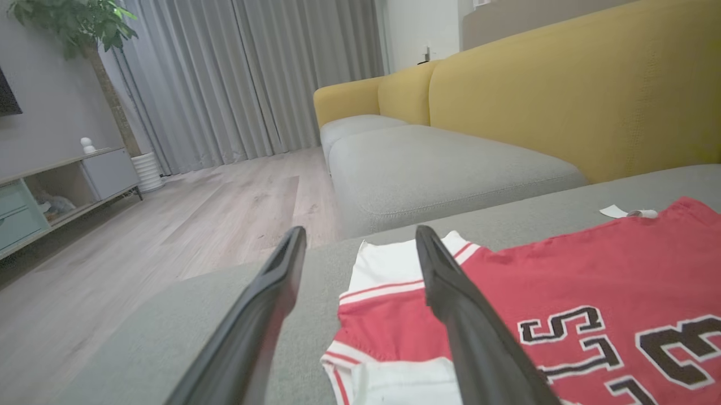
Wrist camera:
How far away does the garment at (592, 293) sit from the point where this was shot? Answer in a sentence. Its depth is about 0.22 m.
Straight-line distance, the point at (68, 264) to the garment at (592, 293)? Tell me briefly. roughly 2.15 m
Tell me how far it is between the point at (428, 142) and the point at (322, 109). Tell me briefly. About 1.93 m apart.
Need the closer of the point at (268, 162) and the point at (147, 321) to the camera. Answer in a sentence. It's the point at (147, 321).
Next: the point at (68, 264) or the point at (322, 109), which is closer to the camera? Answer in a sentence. It looks like the point at (68, 264) is nearer.
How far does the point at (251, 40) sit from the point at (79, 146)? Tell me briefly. Estimated: 1.96 m.
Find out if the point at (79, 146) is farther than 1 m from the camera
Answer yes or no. yes
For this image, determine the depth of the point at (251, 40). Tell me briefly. Estimated at 3.11 m.
